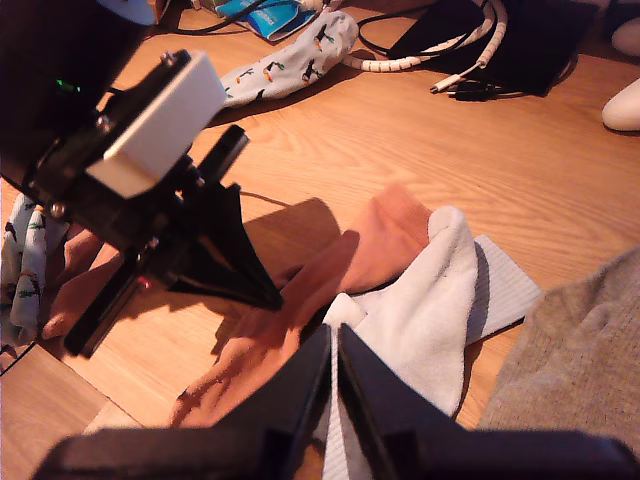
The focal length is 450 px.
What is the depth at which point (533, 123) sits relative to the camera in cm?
42.8

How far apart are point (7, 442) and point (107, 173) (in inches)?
48.98

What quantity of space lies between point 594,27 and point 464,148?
233 millimetres

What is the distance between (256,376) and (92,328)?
0.116 m

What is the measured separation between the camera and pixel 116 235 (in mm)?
245

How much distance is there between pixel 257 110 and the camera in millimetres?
503

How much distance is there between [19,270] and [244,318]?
18.7 cm

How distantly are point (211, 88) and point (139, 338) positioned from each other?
0.222m

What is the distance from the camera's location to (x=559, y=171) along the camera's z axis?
38.8cm

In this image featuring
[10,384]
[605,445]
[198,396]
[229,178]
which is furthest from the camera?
[10,384]

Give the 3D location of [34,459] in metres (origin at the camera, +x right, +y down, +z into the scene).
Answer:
(-0.687, 0.510, 1.061)

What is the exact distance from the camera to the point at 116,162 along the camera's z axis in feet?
0.605

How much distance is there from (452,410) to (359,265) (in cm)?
11.9

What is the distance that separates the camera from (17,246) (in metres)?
0.365

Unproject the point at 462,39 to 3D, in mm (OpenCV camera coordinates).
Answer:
(144, -216, 484)

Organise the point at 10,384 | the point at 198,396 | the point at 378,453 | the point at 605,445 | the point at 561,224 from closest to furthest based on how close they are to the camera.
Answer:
the point at 605,445, the point at 378,453, the point at 198,396, the point at 561,224, the point at 10,384

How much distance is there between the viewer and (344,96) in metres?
0.496

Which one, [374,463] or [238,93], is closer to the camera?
[374,463]

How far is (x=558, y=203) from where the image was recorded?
36.8cm

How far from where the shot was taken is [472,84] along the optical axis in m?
0.466

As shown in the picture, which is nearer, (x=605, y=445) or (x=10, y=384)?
(x=605, y=445)

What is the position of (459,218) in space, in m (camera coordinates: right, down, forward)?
(0.088, -0.016, 0.302)

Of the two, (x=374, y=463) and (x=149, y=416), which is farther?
(x=149, y=416)
